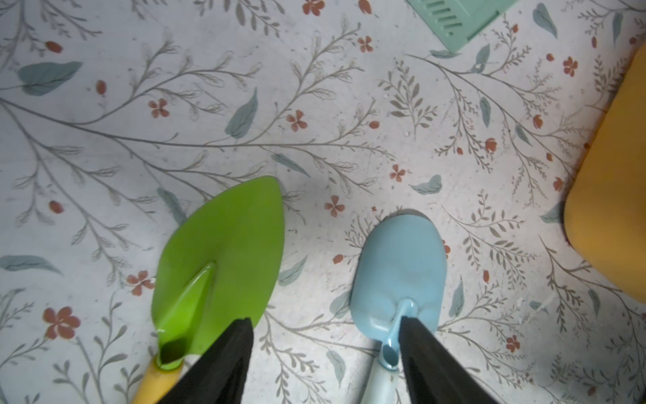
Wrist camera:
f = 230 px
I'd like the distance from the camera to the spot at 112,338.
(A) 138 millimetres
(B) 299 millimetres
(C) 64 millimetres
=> (A) 138 millimetres
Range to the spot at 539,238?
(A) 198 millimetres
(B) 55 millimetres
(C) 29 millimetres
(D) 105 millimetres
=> (A) 198 millimetres
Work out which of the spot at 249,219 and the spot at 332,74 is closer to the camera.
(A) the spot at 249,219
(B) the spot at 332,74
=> (A) the spot at 249,219
